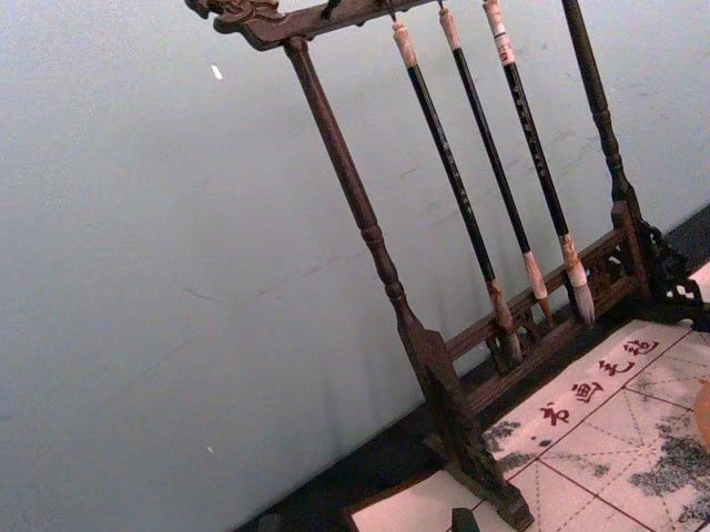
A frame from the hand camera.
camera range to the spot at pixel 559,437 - 25.4 cm
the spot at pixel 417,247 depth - 41.5 cm
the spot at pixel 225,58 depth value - 33.0 cm
